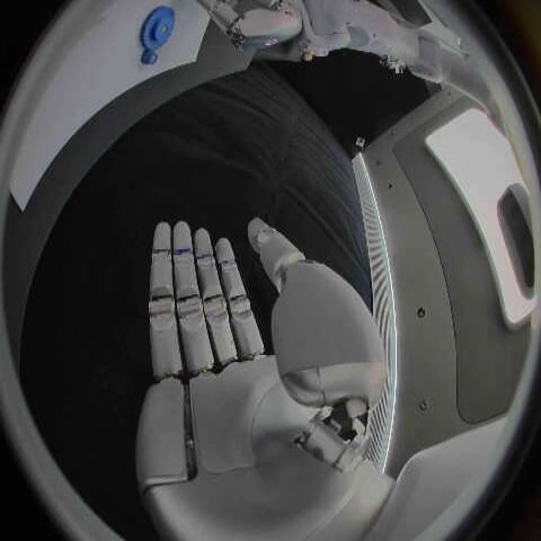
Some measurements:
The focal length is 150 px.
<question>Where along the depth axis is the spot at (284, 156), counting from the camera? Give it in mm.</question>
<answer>1147 millimetres</answer>
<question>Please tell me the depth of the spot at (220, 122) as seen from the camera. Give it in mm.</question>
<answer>811 millimetres</answer>
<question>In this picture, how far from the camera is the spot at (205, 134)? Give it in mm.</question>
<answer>724 millimetres</answer>
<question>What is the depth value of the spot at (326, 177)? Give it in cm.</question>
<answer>154.4 centimetres</answer>
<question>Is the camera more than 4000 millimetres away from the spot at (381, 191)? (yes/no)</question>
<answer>No</answer>
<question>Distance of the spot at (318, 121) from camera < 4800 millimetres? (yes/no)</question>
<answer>Yes</answer>
